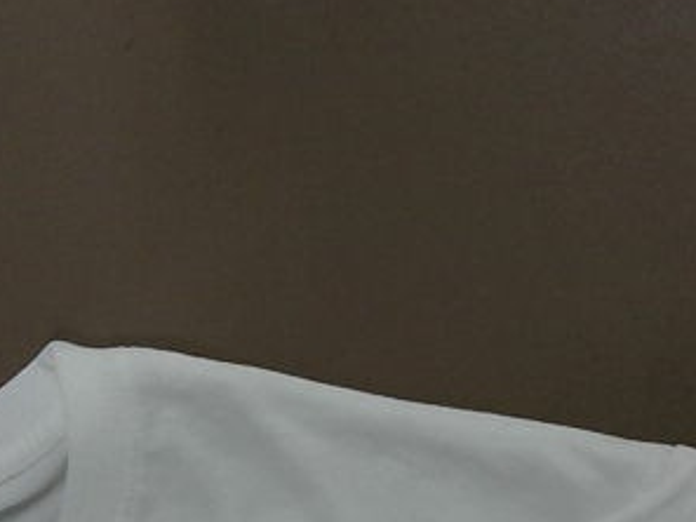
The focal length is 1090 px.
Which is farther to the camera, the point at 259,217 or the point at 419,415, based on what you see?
the point at 259,217

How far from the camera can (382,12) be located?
1.112 feet

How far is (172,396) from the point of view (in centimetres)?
35.0

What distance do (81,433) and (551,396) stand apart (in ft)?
0.51

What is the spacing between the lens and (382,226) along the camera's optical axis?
1.096ft

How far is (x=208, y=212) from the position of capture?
1.158 feet

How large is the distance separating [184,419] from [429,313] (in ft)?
0.28

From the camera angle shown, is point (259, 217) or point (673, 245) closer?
point (673, 245)

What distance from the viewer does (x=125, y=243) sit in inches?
14.23

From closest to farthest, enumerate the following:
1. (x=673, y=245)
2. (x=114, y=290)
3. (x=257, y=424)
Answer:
(x=673, y=245), (x=257, y=424), (x=114, y=290)

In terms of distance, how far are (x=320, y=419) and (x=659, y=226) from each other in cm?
11.6

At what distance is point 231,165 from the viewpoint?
13.84 inches

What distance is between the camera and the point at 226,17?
1.167 feet

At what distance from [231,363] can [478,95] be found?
0.372ft

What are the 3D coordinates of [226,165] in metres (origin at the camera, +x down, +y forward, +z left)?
(-0.030, 0.352, 0.038)

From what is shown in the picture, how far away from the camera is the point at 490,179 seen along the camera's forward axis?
1.064ft

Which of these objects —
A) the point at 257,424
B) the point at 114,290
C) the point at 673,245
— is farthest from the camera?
the point at 114,290

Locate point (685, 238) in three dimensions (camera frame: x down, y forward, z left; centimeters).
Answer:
(-0.6, 30.5, -9.6)

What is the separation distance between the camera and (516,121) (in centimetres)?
32.3

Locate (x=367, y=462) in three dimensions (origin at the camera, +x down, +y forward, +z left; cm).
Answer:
(6.1, 32.7, -0.6)

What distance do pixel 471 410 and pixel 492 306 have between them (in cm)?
3.2

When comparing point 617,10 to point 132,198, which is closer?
point 617,10

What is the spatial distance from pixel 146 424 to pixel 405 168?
11.7 cm
